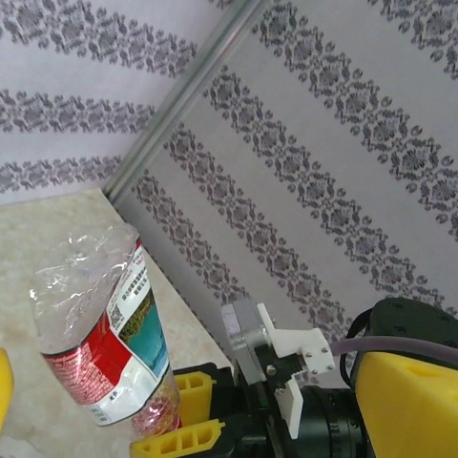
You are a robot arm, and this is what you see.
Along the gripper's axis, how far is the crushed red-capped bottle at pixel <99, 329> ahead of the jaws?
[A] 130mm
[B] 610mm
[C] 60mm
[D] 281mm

[C] 60mm

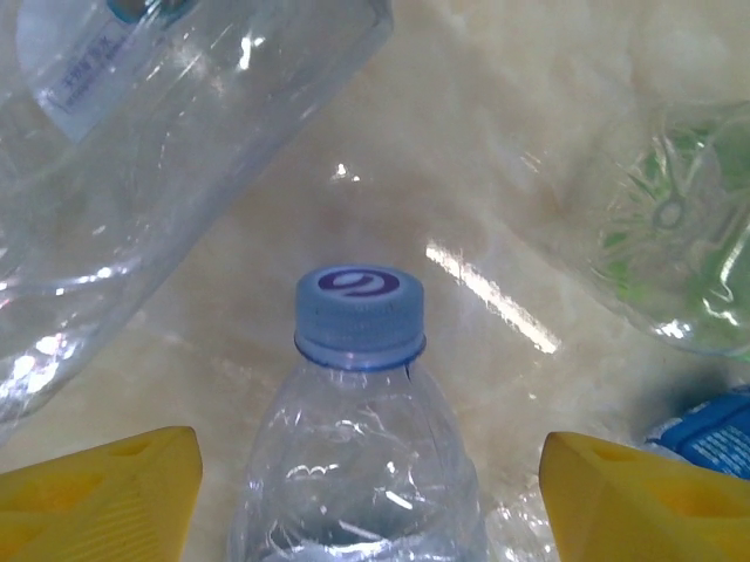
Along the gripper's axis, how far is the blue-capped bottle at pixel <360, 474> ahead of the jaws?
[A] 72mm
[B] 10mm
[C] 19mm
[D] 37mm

[D] 37mm

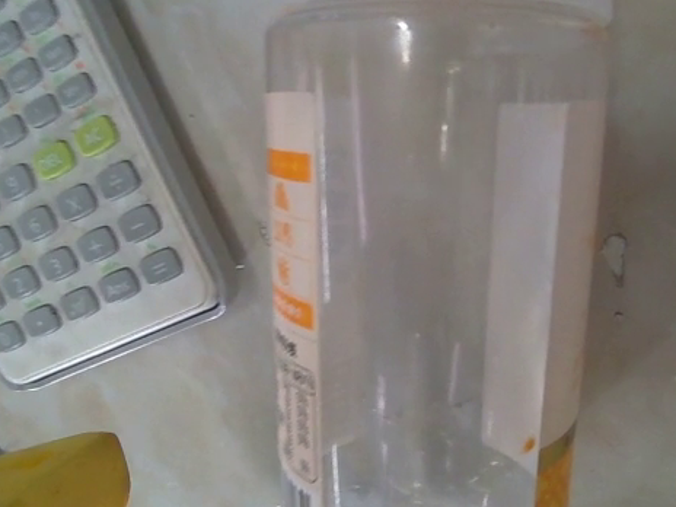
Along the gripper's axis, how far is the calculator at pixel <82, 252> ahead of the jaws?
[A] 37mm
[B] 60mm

[B] 60mm

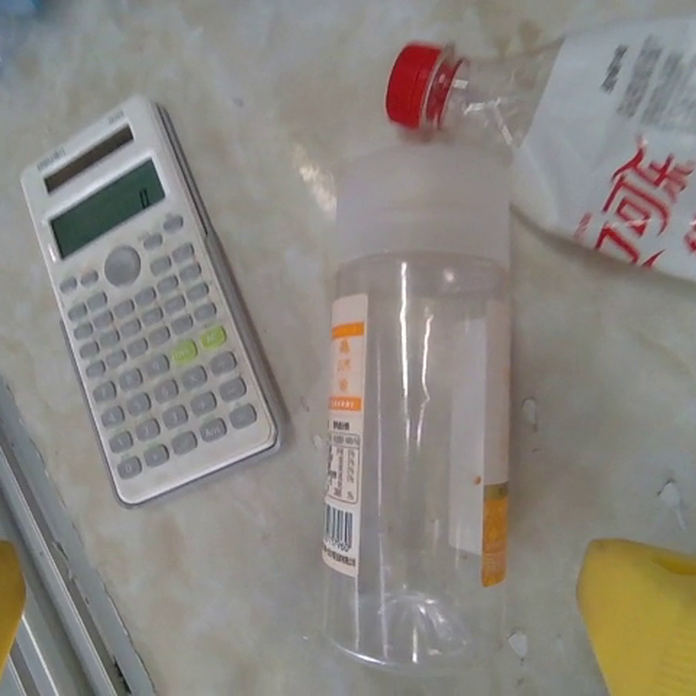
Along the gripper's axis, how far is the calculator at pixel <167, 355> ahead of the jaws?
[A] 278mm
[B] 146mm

[B] 146mm

